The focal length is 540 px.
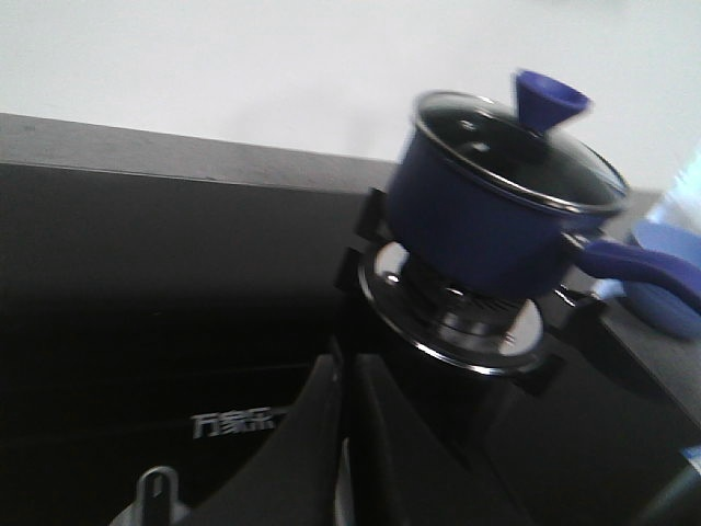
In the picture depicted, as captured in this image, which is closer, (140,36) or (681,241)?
(140,36)

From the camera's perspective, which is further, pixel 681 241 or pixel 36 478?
pixel 681 241

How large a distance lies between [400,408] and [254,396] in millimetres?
267

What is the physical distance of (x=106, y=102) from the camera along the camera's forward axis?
0.534 metres

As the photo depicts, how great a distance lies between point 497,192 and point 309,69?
328 millimetres

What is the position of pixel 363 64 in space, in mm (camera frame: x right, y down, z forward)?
(13, -197, 603)

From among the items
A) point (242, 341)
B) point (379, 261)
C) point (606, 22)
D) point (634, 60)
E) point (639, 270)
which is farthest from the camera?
point (634, 60)

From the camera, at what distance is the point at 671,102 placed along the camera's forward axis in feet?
2.657

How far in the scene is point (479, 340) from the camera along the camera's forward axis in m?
0.419

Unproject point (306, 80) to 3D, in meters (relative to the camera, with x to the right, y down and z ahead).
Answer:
(-0.049, -0.176, 0.592)

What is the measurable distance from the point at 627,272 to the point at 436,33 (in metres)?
0.391

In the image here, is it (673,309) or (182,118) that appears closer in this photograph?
(673,309)

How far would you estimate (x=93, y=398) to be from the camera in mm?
299

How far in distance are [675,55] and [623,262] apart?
58.2 cm

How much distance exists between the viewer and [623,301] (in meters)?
0.561

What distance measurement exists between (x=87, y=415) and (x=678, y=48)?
0.825 m

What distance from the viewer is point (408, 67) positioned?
0.625 metres

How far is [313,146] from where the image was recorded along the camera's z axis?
2.123 feet

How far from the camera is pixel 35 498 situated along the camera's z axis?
0.250 metres

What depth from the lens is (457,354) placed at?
400mm

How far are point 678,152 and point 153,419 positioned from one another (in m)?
0.908

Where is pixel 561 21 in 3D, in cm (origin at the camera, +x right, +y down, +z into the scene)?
(25.2, -26.4, 65.5)

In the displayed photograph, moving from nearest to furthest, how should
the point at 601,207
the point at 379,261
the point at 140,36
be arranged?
the point at 601,207
the point at 379,261
the point at 140,36
